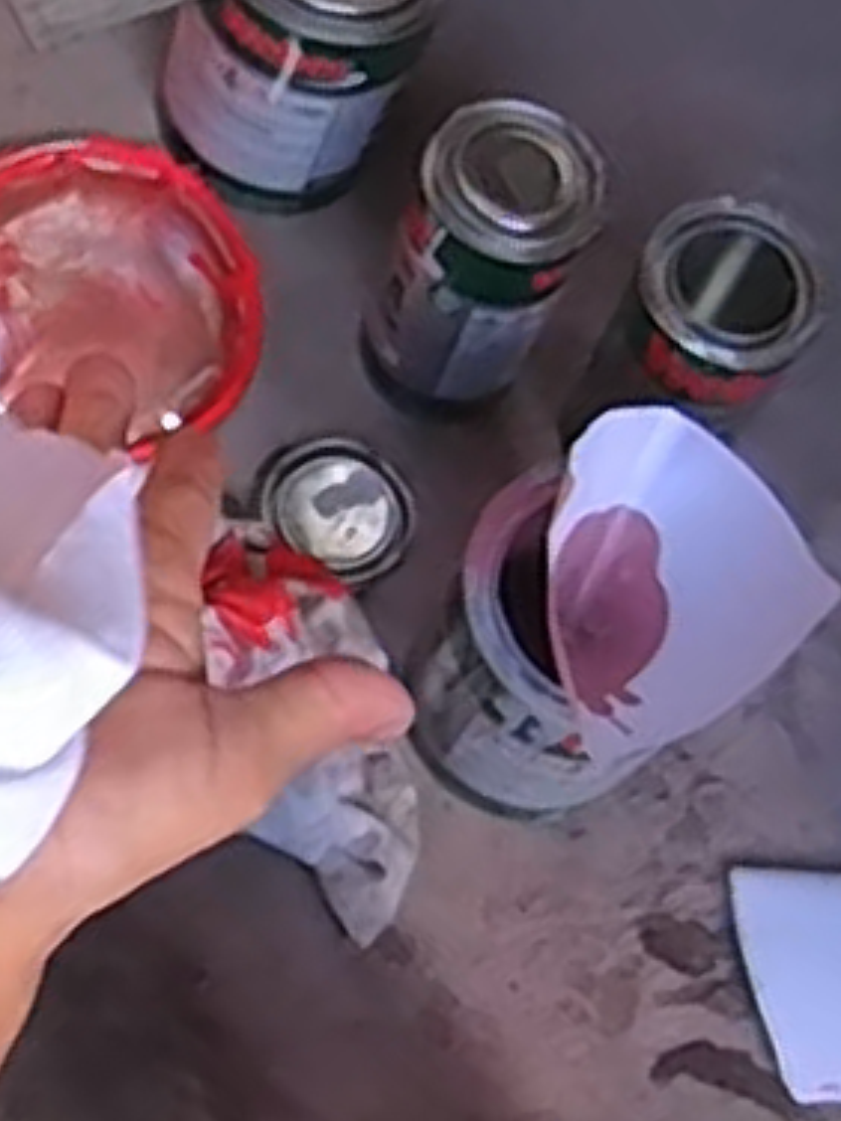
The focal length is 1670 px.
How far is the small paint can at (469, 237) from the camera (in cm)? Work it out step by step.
Opposite edges: (539, 102), (434, 413)
Actual size ≈ 13.6 cm
Size in the image = sqrt((539 - 434)^2 + (413 - 102)^2) = 328 px
Depth = focal length * actual size / size in the image = 1670 * 13.6 / 328 = 69.2 cm
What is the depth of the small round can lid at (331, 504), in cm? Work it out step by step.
Opposite edges: (259, 468), (407, 550)
Actual size ≈ 7.4 cm
Size in the image = sqrt((407 - 259)^2 + (550 - 468)^2) = 169 px
Depth = focal length * actual size / size in the image = 1670 * 7.4 / 169 = 73.1 cm
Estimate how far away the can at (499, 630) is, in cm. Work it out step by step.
Opposite edges: (484, 507), (602, 798)
Actual size ≈ 11.9 cm
Size in the image = sqrt((602 - 484)^2 + (798 - 507)^2) = 314 px
Depth = focal length * actual size / size in the image = 1670 * 11.9 / 314 = 63.3 cm
